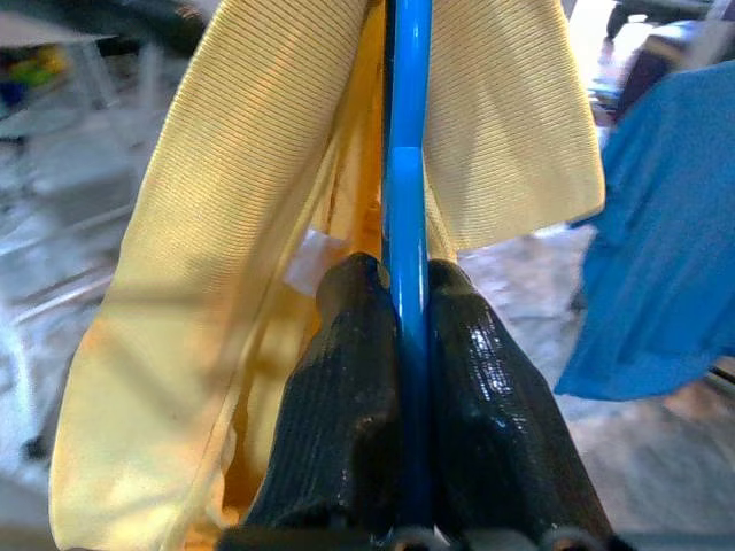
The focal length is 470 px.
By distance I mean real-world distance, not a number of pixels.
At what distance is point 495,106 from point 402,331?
65mm

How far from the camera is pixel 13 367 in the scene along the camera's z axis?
3.057ft

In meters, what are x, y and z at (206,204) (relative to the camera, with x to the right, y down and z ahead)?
(-0.037, -0.015, 0.106)

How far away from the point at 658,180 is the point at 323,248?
2.118 feet

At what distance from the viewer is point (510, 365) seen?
0.211 feet

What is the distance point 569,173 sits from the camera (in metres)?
0.119

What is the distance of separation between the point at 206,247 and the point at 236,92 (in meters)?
0.037

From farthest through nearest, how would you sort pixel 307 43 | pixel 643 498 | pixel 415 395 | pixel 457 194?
pixel 643 498
pixel 457 194
pixel 307 43
pixel 415 395

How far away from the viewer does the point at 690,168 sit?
0.621 meters

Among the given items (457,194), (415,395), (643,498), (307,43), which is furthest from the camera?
(643,498)

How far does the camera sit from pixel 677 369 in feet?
2.820

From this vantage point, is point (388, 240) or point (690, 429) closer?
point (388, 240)

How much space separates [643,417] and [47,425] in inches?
48.55

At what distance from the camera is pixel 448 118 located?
0.368 feet

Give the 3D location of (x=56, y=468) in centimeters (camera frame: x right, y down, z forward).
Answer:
(-9.5, 6.1, 14.1)

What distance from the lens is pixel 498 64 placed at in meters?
0.104

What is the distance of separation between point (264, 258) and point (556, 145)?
8.0 cm

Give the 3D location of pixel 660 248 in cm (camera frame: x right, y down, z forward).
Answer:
(44.0, -3.2, 69.0)

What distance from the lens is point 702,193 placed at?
2.131 ft

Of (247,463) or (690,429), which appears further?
(690,429)

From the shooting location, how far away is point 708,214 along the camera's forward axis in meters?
0.673

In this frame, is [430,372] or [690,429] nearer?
[430,372]
